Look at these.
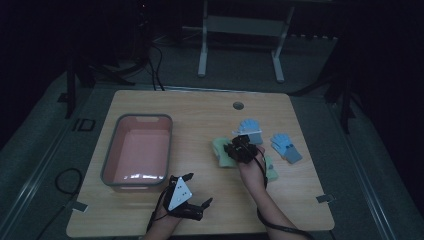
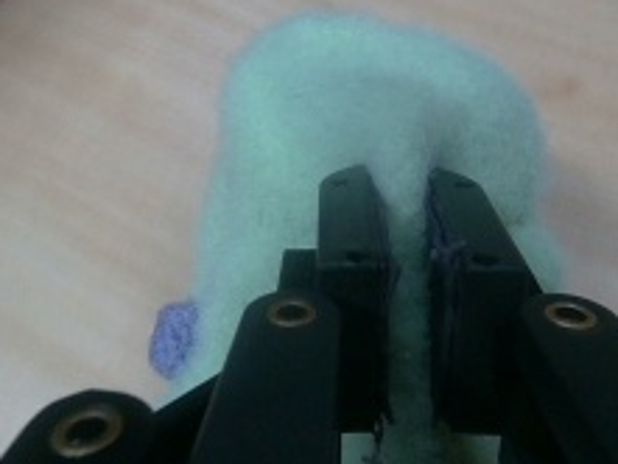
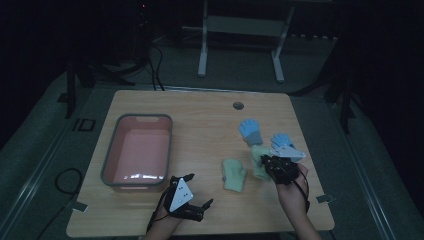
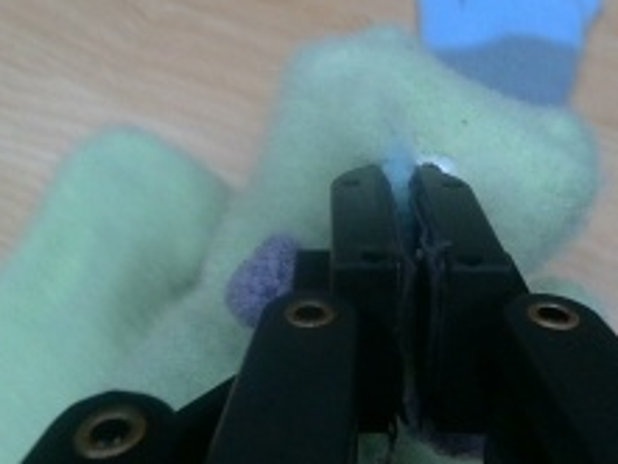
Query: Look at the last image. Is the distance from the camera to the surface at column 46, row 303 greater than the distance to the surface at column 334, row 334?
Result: Yes.
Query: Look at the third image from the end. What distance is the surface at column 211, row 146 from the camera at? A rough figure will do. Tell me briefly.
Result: In camera coordinates, the surface at column 211, row 146 has a depth of 19 cm.
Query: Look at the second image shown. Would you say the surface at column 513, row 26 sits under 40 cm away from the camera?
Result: Yes.
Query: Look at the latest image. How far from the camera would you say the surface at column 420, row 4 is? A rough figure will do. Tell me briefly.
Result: The distance between the lens and the surface at column 420, row 4 is 28 cm.
